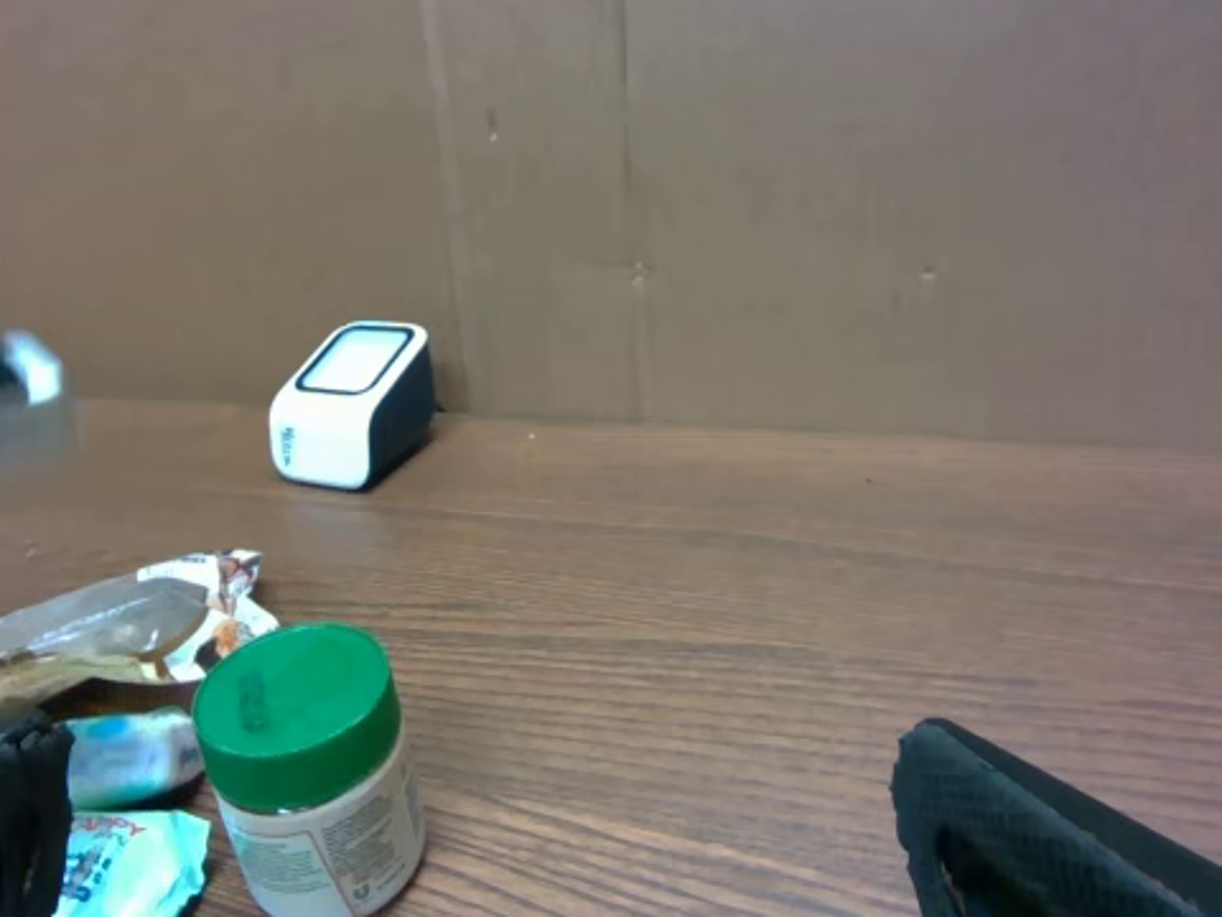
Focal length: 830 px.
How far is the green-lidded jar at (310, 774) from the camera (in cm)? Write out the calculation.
Real span ≈ 6.0 cm
Edge pixels: (218, 795), (407, 753)
Apparent span = √((407 − 218)² + (795 − 753)²) = 194 px
Depth = focal length × real span ÷ apparent span = 830 × 6.0 ÷ 194 = 25.7 cm
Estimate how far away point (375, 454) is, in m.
0.586
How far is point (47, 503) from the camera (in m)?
0.633
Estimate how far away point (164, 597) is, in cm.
38.7
